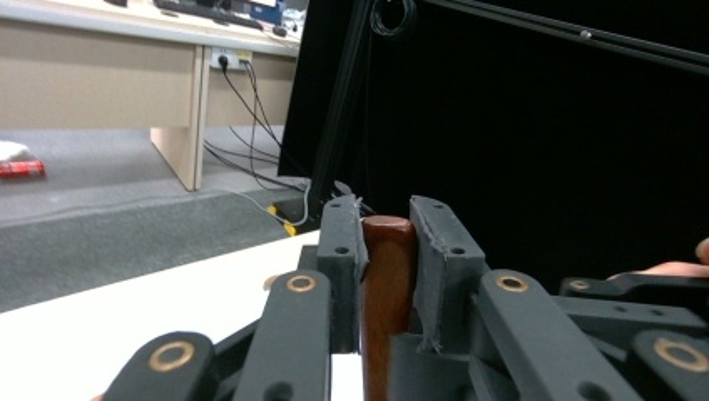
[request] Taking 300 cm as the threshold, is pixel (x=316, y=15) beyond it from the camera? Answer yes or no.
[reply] No
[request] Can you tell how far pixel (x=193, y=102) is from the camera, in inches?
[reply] I'd say 59.1 in.
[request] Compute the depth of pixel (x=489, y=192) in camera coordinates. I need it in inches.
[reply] Roughly 47.6 in.
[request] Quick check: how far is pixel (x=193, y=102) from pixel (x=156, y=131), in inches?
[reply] Around 23.2 in, point to point.
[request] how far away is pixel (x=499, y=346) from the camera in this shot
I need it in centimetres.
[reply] 6.1 cm, roughly.
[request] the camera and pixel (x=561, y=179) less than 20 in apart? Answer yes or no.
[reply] No
